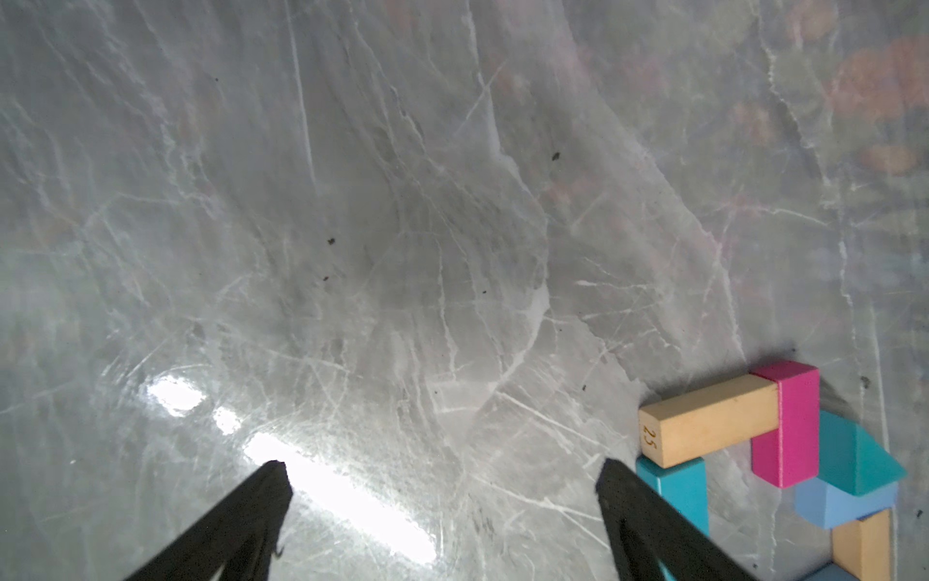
From where the picture was taken, the tan block @ (717,416) is about 0.166 metres away.
Measured left/right from the fingertips, the magenta block @ (785,451) sits 0.183 metres right.
The lateral shift required before the jaws line up with the tan block @ (717,416) is 0.136 metres right.
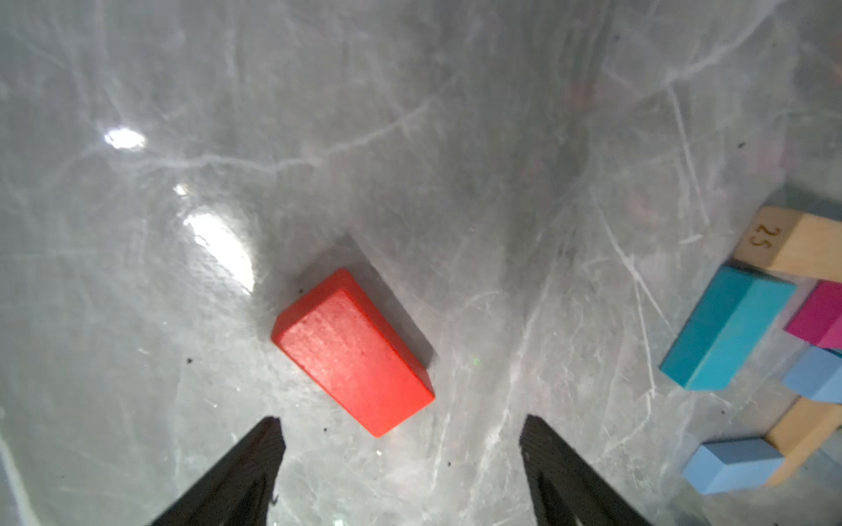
From where the picture was taken, the pale blue block @ (726,466) is about 0.190 metres away.
Measured left/right from the fingertips, the pale blue block @ (726,466) sits 0.205 metres right.
The lateral shift required before the jaws line up with the red block @ (334,333) is 0.025 metres left.
